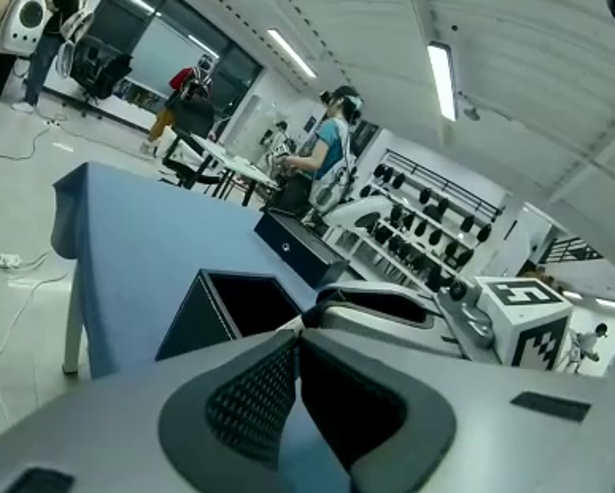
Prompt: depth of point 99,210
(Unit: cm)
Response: Its depth is about 30.1 cm.

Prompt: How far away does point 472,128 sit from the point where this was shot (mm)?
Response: Looks like 2804 mm.

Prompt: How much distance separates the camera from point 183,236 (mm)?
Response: Around 411 mm.

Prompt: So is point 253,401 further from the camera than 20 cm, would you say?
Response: No.

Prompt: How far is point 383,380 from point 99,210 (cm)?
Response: Close to 43.3 cm.

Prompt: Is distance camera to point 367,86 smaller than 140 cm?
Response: No.

